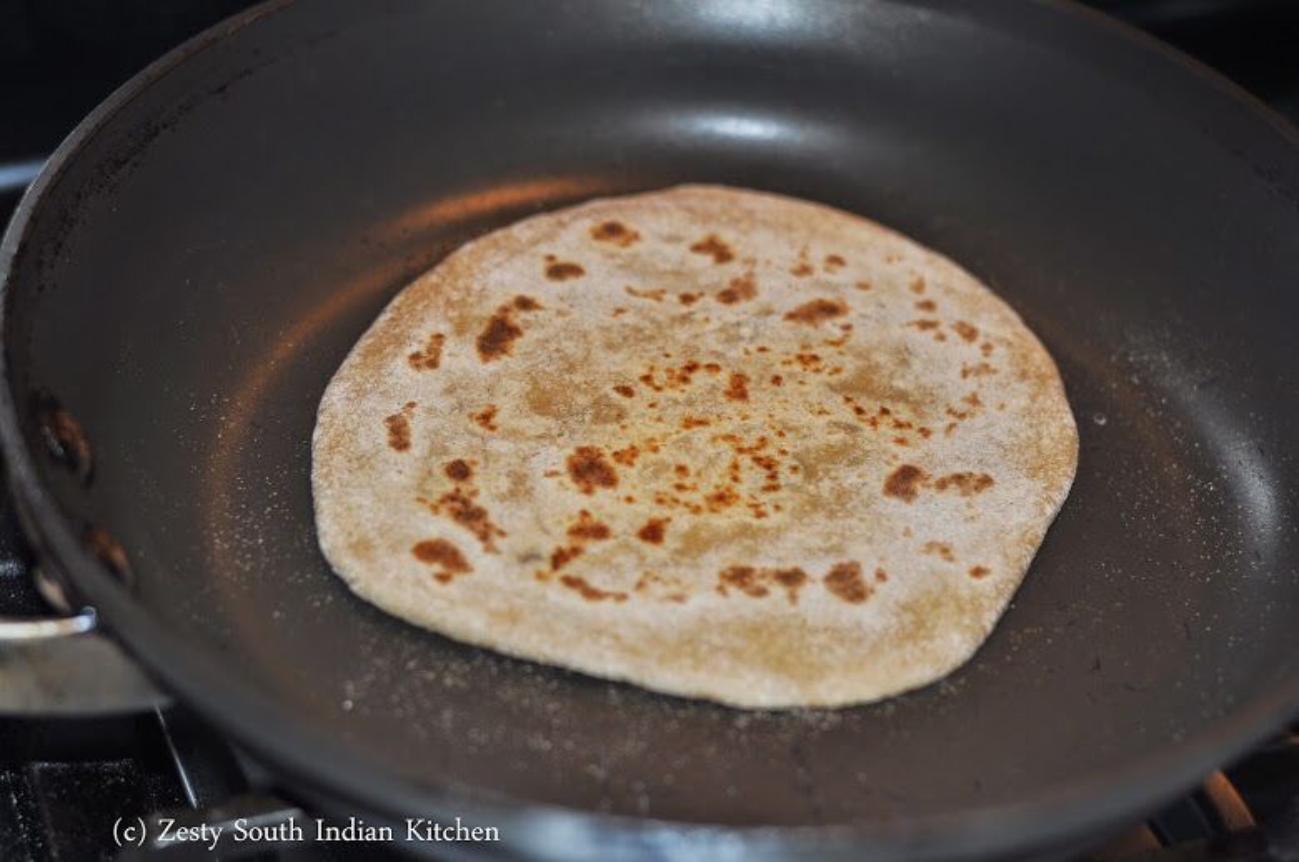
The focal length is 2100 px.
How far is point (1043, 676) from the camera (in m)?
0.443
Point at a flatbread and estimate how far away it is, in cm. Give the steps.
Position in the image: (698, 453)
Endpoints: (318, 433), (1071, 466)
Size in pixels = sqrt((1071 - 318)^2 + (466 - 433)^2) = 754 px
Actual size ≈ 17.0 cm
Distance from the camera = focal length * actual size / size in pixels = 2100 * 17.0 / 754 = 47.3 cm
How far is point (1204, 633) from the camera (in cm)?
45.6
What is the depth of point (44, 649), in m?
0.389
